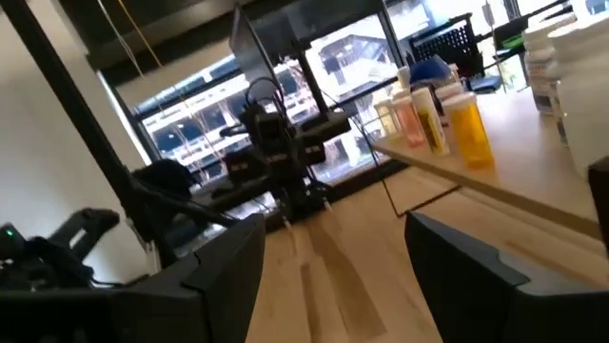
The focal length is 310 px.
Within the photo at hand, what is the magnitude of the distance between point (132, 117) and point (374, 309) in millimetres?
3969

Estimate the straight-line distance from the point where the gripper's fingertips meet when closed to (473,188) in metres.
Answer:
0.183

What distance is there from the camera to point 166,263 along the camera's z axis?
758 mm

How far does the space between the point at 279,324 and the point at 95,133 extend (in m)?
0.588

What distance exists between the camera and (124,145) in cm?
339.2

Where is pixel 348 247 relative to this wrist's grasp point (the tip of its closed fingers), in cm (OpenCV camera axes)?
(5.5, 11.2, 42.1)

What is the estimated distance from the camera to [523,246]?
1.185ft

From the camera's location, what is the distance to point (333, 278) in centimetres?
46.2

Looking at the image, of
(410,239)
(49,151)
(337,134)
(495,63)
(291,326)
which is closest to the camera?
(410,239)

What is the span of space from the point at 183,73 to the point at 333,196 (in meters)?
3.393

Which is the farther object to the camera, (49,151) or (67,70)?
(49,151)

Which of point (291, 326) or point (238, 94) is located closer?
point (291, 326)

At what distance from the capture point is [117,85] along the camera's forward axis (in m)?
3.497

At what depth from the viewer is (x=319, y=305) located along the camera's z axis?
0.416m

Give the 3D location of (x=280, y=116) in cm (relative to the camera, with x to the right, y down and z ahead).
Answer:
(-5.9, -10.6, 59.8)

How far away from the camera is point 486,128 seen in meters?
0.340

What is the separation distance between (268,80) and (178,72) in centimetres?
286.4

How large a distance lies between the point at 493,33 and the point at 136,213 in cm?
289.5

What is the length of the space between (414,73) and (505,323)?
41.8 centimetres

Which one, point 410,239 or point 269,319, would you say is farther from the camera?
point 269,319

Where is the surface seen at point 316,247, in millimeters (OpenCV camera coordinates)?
(11, 142, 581)

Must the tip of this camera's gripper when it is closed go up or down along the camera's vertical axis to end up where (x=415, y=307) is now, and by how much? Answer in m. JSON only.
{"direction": "down", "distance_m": 0.134}

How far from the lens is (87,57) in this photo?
3302mm

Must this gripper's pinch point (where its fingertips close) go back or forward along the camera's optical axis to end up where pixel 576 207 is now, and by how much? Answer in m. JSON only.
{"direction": "forward", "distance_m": 0.057}

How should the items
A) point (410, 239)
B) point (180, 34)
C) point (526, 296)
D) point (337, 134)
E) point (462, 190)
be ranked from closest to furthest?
point (526, 296) → point (410, 239) → point (462, 190) → point (337, 134) → point (180, 34)

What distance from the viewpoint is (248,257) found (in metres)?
0.084

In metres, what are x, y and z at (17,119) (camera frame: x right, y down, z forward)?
(-2.700, -0.478, 2.804)
